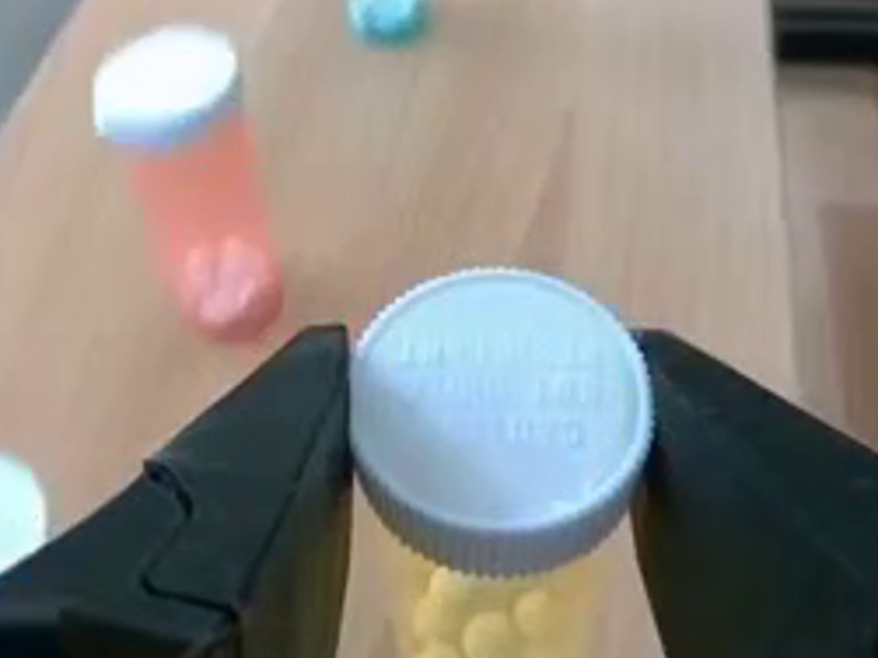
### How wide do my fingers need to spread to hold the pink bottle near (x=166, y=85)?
0.9in

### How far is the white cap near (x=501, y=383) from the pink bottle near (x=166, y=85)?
4.9in

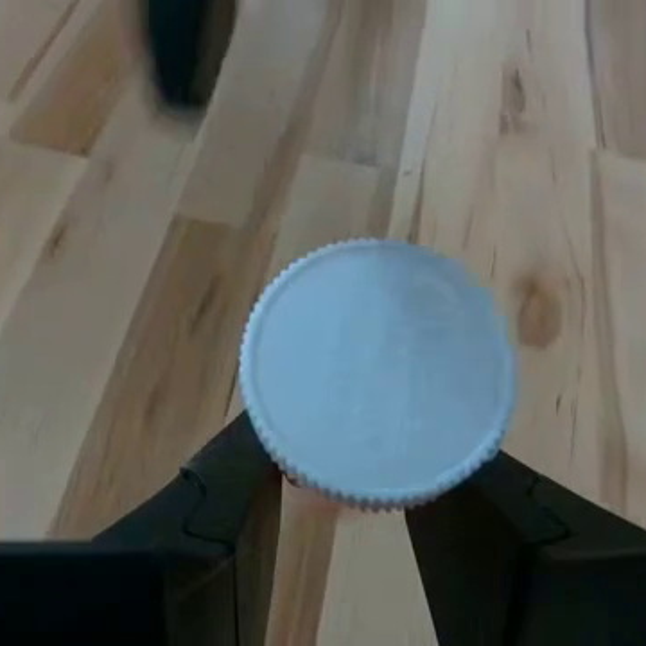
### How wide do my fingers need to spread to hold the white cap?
1.3in

